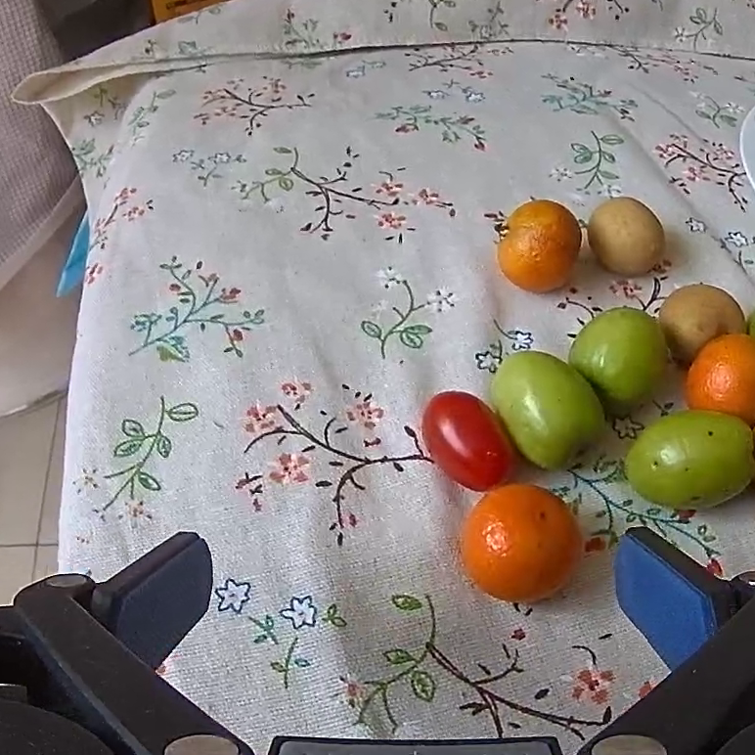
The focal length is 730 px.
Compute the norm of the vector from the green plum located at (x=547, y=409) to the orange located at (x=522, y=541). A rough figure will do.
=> 4 cm.
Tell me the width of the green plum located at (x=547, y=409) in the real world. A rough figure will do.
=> 3 cm.
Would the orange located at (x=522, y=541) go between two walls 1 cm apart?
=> No.
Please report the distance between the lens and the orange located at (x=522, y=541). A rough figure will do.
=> 17 cm.
